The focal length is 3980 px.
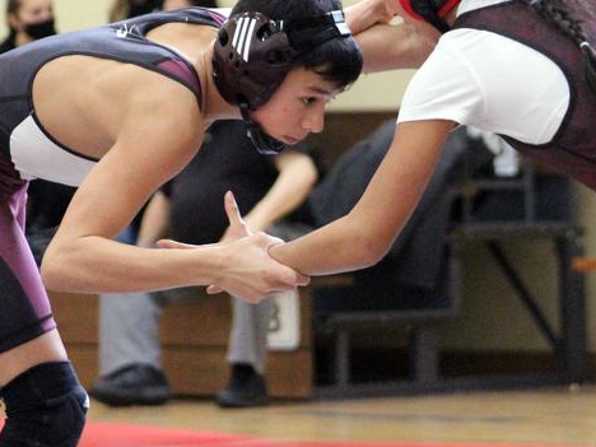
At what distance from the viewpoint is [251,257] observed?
17.6ft

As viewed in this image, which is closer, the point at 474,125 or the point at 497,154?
the point at 474,125

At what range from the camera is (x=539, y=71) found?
496 cm

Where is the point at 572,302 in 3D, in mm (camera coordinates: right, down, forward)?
(1072, 308, 15547)

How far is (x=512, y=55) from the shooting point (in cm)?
497

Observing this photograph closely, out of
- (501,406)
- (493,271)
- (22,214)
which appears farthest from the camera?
(493,271)

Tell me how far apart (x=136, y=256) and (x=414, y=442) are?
20.4 feet

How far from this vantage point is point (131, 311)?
45.3 feet

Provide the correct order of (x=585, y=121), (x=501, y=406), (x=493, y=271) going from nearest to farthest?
(x=585, y=121) < (x=501, y=406) < (x=493, y=271)

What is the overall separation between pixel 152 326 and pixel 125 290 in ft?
27.2

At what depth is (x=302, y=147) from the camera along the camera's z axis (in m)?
13.6

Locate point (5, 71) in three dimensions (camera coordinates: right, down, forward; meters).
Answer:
(-0.45, -0.23, 6.12)

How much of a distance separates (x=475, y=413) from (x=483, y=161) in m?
1.62

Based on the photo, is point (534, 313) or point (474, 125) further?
point (534, 313)

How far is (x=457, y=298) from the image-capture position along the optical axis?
14872mm

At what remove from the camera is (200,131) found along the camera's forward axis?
18.8ft

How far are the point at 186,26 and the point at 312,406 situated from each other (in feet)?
24.9

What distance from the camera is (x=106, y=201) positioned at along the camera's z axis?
17.9 ft

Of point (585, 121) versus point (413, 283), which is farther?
point (413, 283)

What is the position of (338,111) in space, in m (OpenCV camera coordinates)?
(0.16, -0.45, 15.86)

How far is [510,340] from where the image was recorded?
53.3ft

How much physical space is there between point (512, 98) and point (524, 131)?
9 centimetres

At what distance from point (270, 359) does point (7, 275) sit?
8043 mm
